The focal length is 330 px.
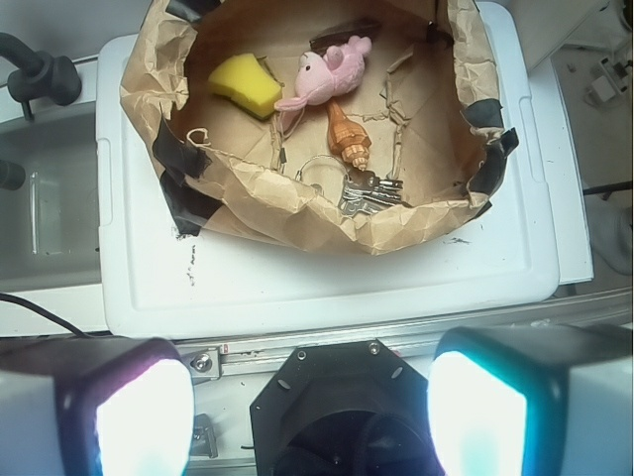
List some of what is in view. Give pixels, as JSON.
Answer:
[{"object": "white lid", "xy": [327, 278]}]

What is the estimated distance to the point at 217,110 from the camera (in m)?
0.30

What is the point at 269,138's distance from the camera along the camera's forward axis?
29.8cm
